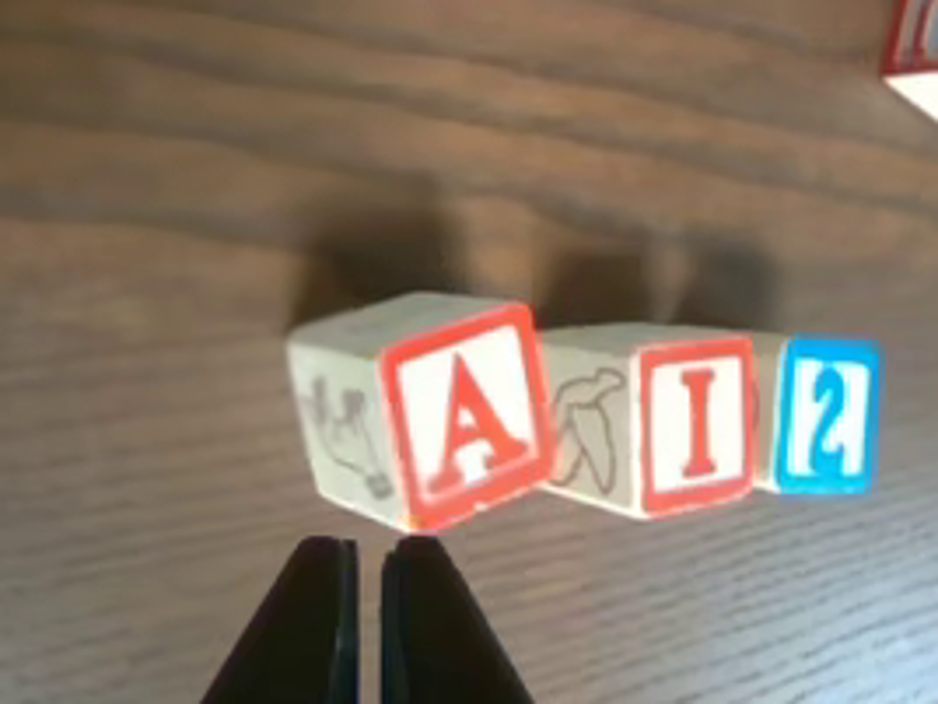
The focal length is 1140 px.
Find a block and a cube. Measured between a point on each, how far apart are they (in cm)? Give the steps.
Block: pixel (418, 383), depth ≈ 17.1 cm
Cube: pixel (652, 383), depth ≈ 19.6 cm
Gap in the image plane ≈ 4.2 cm
Depth gap = 19.6 − 17.1 = 2.5 cm
Distance = √(gap in the image plane² + depth gap²) = √(4.2² + 2.5²) = 4.9 cm
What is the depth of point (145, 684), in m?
0.180
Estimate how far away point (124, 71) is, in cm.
18.0
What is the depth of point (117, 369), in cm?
17.9
